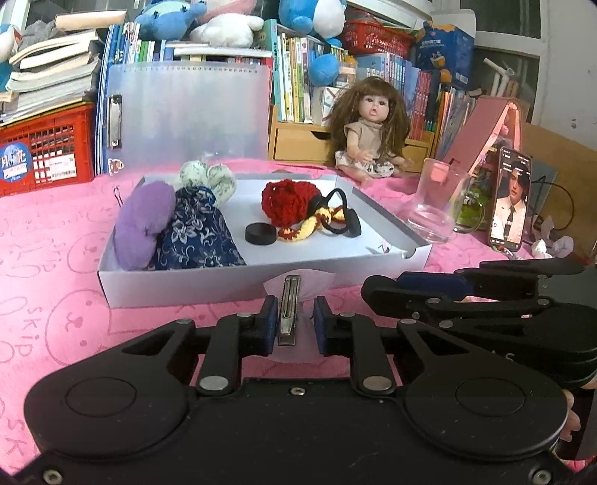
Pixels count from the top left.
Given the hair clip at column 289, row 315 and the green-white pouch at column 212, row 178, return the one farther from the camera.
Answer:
green-white pouch
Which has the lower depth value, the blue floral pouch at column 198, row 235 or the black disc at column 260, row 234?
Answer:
blue floral pouch
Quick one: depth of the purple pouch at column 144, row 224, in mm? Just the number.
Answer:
195
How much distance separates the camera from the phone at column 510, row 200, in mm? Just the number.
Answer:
352
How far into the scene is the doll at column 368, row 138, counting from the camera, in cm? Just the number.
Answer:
55.8
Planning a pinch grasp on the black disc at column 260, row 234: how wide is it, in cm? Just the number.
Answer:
3.3
